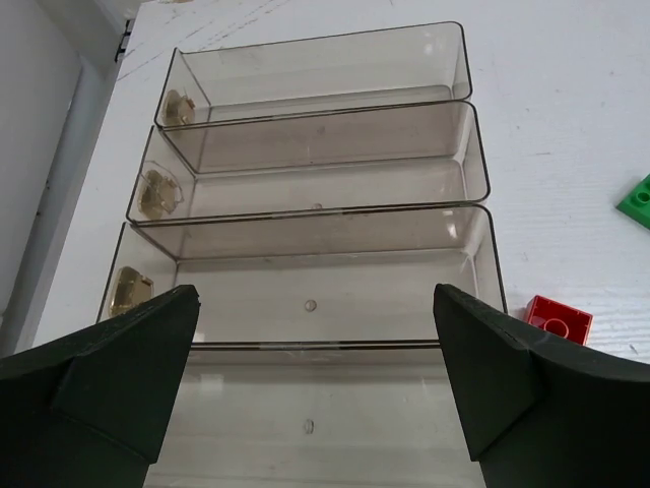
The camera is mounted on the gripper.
> If the gripper swept sideways toward the red lego at (567,322), which of its sides, left or right, would the gripper reach last, as seen from the camera?
right
> Suppose a robot must pull the green brick at (635,205), not push it, so it lines up with the image centre. Which side of the green brick at (635,205) should the gripper hold, right or left?
left
